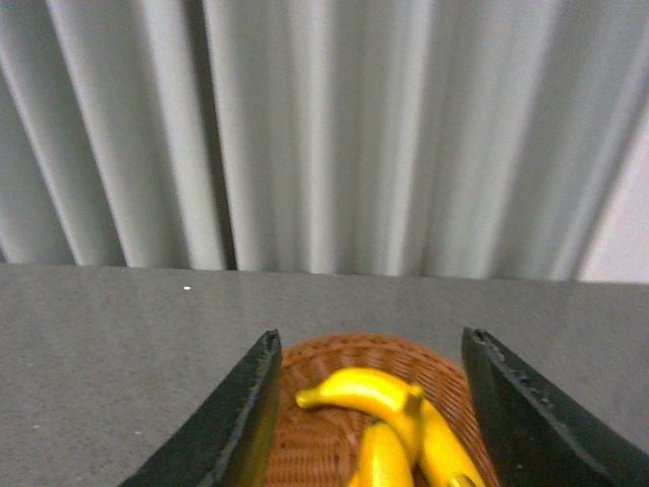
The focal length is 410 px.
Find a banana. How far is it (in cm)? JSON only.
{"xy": [383, 462], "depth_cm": 28.0}
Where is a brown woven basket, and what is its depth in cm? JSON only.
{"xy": [316, 441], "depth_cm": 36.8}
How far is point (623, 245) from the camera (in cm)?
57.3
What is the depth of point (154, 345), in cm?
48.8
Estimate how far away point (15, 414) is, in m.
0.405
